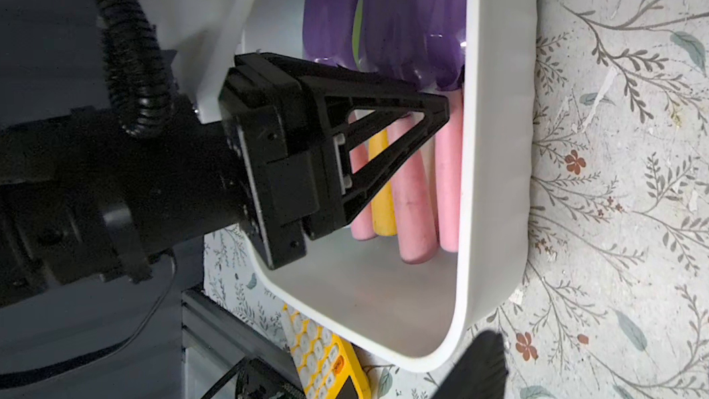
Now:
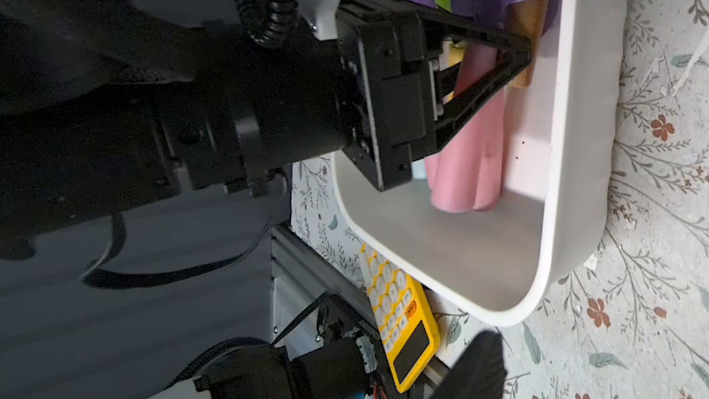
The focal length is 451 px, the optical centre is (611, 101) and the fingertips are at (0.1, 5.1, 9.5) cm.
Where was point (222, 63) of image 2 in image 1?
[88, 156]
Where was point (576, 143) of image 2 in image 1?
[488, 184]
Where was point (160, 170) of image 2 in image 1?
[17, 272]
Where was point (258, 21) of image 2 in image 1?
[129, 112]
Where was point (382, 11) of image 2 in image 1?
[267, 87]
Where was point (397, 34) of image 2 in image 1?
[282, 117]
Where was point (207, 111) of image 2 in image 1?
[71, 207]
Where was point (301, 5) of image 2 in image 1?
[181, 87]
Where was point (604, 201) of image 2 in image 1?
[525, 237]
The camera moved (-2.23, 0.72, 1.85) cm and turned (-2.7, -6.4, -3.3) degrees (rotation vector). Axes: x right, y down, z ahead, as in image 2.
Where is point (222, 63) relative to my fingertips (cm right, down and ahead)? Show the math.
In image 1: (88, 156)
Lens distortion: small, but non-square pixels can throw off triangulation
Depth ~ 16.1 cm
Right of the camera ~ -13.9 cm
Down from the camera ~ -1.2 cm
From the fingertips = (right, down, depth) - fingertips = (-13.9, -1.2, 16.1) - (0.1, 5.1, 9.5) = (-14.0, -6.3, 6.6) cm
Would closing now pinch that exact spot? no
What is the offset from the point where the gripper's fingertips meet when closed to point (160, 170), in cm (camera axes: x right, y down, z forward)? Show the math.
In image 1: (17, 272)
Lens distortion: small, but non-square pixels can throw off triangulation
Depth ~ 15.0 cm
Right of the camera = (x - centre x) * depth / focal length = (160 - 611) * 15.0 / 451 = -15.0 cm
Down from the camera = (y - centre y) * depth / focal length = (170 - 101) * 15.0 / 451 = 2.3 cm
From the fingertips = (right, down, depth) - fingertips = (-15.0, 2.3, 15.0) - (0.1, 5.1, 9.5) = (-15.1, -2.8, 5.5) cm
Would closing now pinch that exact spot? no
